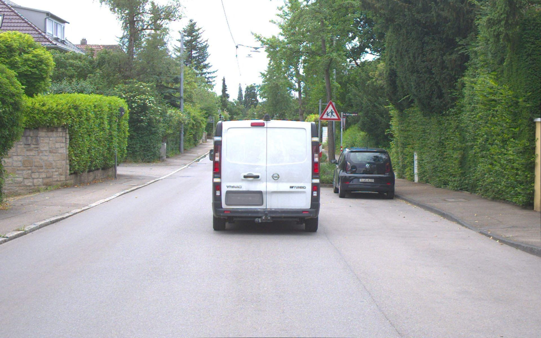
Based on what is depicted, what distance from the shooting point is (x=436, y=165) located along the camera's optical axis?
32.2m

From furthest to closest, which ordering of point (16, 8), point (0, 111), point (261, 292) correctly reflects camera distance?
point (16, 8), point (0, 111), point (261, 292)

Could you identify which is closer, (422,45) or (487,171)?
(487,171)

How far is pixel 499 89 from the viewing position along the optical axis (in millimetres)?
23152

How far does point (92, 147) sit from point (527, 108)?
1584cm

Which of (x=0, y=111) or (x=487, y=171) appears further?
(x=487, y=171)

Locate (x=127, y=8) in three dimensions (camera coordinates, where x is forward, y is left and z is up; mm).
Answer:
(54419, 7970, 8805)

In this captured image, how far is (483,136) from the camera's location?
85.1ft

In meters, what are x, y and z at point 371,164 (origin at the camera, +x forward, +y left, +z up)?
(27.87, -2.96, 0.03)

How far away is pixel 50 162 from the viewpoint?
97.5ft

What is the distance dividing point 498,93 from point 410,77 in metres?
8.69

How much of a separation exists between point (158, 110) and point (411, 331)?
1886 inches

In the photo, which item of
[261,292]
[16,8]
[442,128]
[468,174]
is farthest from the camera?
[16,8]

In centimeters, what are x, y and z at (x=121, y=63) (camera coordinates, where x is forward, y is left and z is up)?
(5573, 847, 584)

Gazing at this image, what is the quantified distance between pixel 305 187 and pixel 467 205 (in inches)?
311

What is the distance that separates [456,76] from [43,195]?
1230 centimetres

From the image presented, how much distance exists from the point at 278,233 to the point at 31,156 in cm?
1492

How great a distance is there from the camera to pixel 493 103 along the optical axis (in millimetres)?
24479

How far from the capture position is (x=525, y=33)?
70.4 feet

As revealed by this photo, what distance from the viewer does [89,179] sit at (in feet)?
109

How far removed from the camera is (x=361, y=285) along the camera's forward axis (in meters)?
10.4

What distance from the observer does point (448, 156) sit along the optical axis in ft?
101

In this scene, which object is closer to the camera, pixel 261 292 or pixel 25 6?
pixel 261 292
